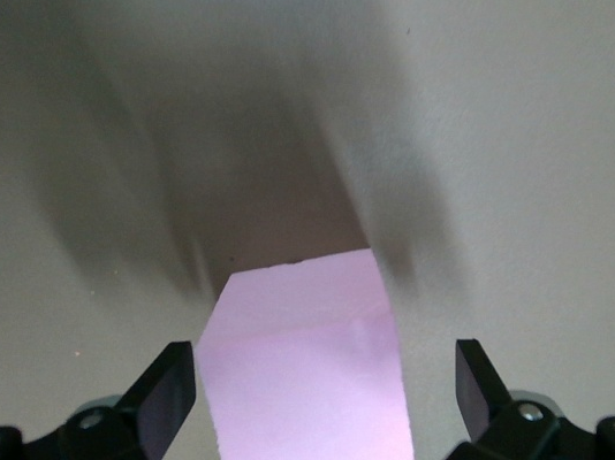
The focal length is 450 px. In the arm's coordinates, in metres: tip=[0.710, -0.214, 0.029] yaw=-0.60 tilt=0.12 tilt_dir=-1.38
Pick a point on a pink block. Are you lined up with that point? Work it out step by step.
Pink block: at (300, 361)
Spot straight below the gripper: (325, 347)
Offset right in the image ~ -0.008 m
Offset up in the image ~ 0.012 m (as if seen from straight overhead; perspective puts the point's pixel below the landing spot)
Image right, in the arm's axes = (cos(yaw), sin(yaw)) = (cos(-0.60), sin(-0.60)) = (0.825, -0.565)
Image up, in the arm's axes = (-sin(yaw), cos(yaw)) = (0.565, 0.825)
Move = offset right * image right + offset up * image up = -0.008 * (0.825, -0.565) + 0.012 * (0.565, 0.825) = (0.000, 0.014) m
Goal = tip + move = (0.710, -0.214) + (0.000, 0.014) = (0.710, -0.200) m
Distance to move = sqrt(0.000**2 + 0.014**2) = 0.014 m
Lined up (within 0.02 m)? 0.014 < 0.02, so yes
